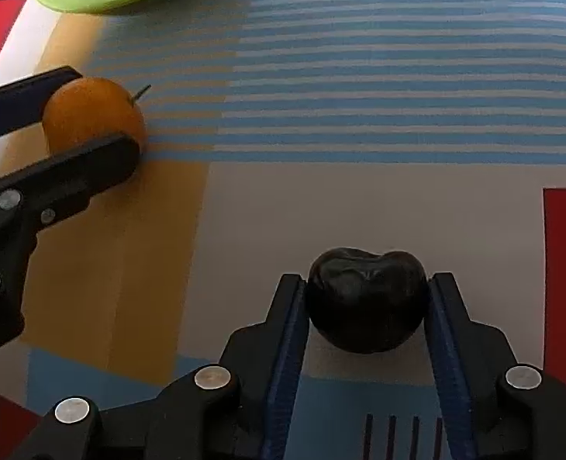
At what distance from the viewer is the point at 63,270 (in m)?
0.18

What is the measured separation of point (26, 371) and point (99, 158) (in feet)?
0.33

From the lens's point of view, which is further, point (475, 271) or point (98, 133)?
point (98, 133)

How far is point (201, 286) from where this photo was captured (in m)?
0.16

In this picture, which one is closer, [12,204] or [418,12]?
[12,204]

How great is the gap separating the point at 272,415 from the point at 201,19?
17.0cm

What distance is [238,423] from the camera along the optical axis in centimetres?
7.7

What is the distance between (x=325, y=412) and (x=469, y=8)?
5.80 inches

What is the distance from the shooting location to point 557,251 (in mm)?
122

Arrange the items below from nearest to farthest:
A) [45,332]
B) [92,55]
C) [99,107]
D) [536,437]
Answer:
[536,437] < [99,107] < [45,332] < [92,55]

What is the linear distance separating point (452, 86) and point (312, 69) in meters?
0.05

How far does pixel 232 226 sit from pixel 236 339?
0.218 feet

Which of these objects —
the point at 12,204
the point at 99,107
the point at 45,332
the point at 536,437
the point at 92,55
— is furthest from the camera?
the point at 92,55

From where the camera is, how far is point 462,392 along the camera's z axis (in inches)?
2.95

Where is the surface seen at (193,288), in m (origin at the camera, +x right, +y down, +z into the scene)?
(-0.030, 0.020, 0.157)

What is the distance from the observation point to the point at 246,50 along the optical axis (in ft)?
0.58

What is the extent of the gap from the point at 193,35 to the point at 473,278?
148 mm

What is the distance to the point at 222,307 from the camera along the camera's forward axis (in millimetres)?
152

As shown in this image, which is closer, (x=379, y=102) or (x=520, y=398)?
(x=520, y=398)

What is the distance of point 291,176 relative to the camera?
15.7cm

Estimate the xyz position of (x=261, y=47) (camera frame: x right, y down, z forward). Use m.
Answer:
(-0.010, -0.070, 0.176)

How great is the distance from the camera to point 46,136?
0.512 ft

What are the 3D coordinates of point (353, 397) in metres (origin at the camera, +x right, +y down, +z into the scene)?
(0.019, 0.049, 0.131)
